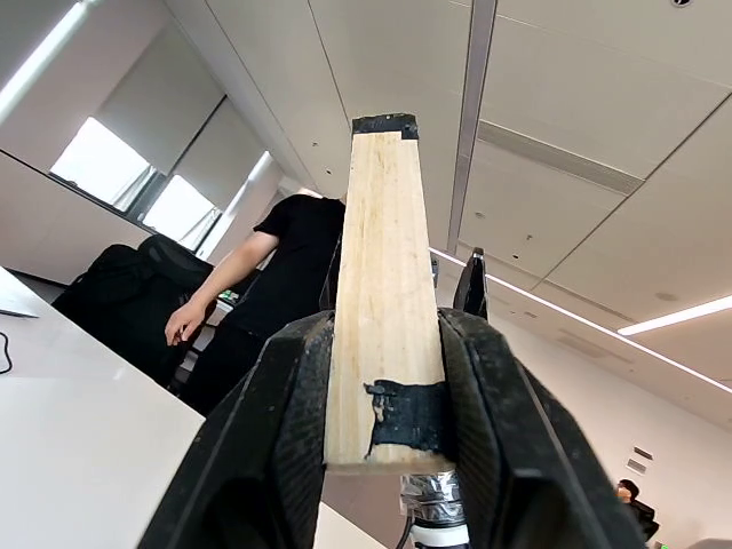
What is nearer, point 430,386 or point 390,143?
point 430,386

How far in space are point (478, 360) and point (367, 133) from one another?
0.12 meters

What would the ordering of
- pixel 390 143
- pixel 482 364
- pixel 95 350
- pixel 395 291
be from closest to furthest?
1. pixel 482 364
2. pixel 395 291
3. pixel 390 143
4. pixel 95 350

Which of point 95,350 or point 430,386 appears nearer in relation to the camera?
point 430,386

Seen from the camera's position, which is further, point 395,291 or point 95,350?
point 95,350

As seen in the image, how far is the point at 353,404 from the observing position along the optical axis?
0.264 feet

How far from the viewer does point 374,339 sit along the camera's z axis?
9.1cm

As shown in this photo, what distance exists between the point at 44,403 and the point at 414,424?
0.67 metres

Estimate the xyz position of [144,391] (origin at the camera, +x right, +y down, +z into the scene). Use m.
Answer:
(-0.482, 0.195, 0.719)

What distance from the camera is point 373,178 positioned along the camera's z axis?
13.4 centimetres

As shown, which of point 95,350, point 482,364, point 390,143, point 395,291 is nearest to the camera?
point 482,364

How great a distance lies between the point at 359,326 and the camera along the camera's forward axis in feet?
0.31

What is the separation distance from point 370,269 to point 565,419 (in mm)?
67

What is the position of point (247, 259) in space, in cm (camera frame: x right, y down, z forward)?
(-42.2, -12.4, 112.0)

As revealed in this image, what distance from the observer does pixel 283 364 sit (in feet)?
0.21

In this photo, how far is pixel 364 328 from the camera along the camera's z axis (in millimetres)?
94

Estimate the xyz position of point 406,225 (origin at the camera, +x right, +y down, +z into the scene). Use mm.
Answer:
(10, -25, 119)

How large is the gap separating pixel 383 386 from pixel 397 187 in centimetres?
8.0

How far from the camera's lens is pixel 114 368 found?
0.74 meters

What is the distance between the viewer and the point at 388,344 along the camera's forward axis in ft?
0.29

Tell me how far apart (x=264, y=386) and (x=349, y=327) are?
0.04 meters

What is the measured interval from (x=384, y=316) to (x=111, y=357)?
92.1 cm

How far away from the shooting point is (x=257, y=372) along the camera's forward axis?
65 millimetres
